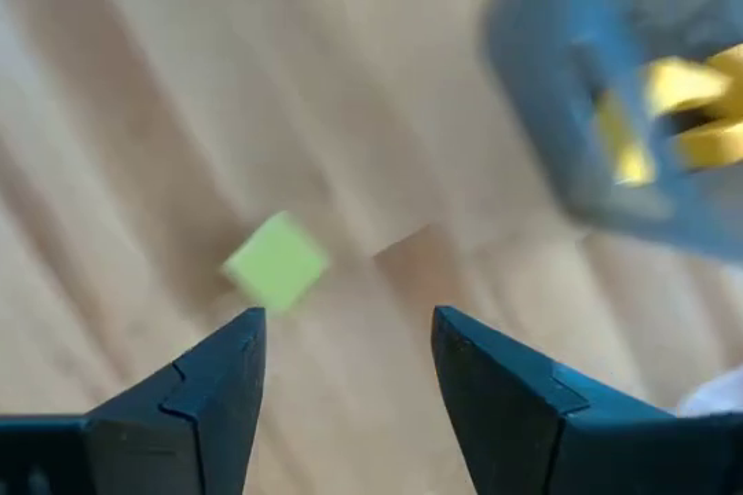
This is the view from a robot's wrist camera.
To be level with the green cube at (x=277, y=261), the gripper must still advance 7.0 cm.
For alignment with the green cube at (x=277, y=261), the direction of travel is left.
